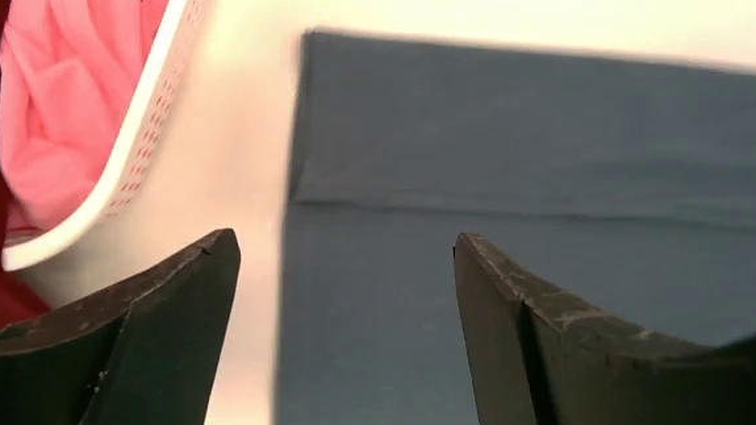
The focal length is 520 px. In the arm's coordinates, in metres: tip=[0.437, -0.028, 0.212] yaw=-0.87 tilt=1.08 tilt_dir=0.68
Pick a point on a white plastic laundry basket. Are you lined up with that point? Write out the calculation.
White plastic laundry basket: pixel (175, 49)
Spot straight below the gripper: (345, 266)
Gap right in the image ~ -0.099 m
Gap up in the image ~ 0.123 m
Image right, in the arm's axes = (cos(yaw), sin(yaw)) = (cos(-0.87), sin(-0.87)) = (0.645, -0.764)
Image up, in the arm's axes = (-sin(yaw), cos(yaw)) = (0.764, 0.645)
Move = gap right * image right + gap up * image up = -0.099 * (0.645, -0.764) + 0.123 * (0.764, 0.645) = (0.030, 0.155) m
Target = tip + move = (0.437, -0.028) + (0.030, 0.155) = (0.467, 0.127) m
Distance to move = sqrt(0.030**2 + 0.155**2) = 0.158 m
Lined up (within 0.02 m)? 0.158 >= 0.02, so no
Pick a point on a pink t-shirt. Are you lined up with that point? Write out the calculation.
Pink t-shirt: pixel (70, 88)
Spot straight below the gripper: (345, 266)
Gap right in the image ~ -0.174 m
Gap up in the image ~ 0.109 m
Image right, in the arm's axes = (cos(yaw), sin(yaw)) = (cos(-0.87), sin(-0.87)) = (0.645, -0.764)
Image up, in the arm's axes = (-sin(yaw), cos(yaw)) = (0.764, 0.645)
Move = gap right * image right + gap up * image up = -0.174 * (0.645, -0.764) + 0.109 * (0.764, 0.645) = (-0.029, 0.203) m
Target = tip + move = (0.437, -0.028) + (-0.029, 0.203) = (0.408, 0.175) m
Distance to move = sqrt((-0.029)**2 + 0.203**2) = 0.205 m
Lined up (within 0.02 m)? 0.205 >= 0.02, so no
